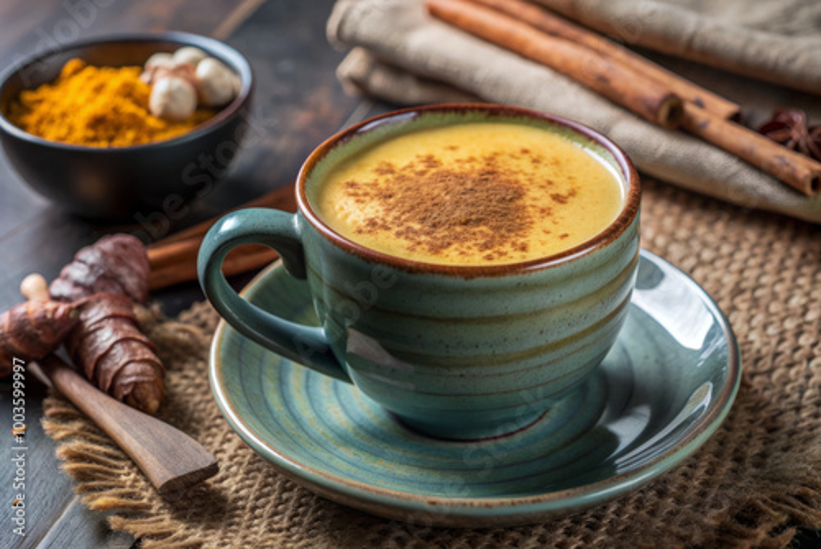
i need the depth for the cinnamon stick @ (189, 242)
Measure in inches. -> about 19.9 in
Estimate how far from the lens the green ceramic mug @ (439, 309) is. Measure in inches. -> about 14.6 in
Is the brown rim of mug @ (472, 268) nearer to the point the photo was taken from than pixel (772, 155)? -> yes
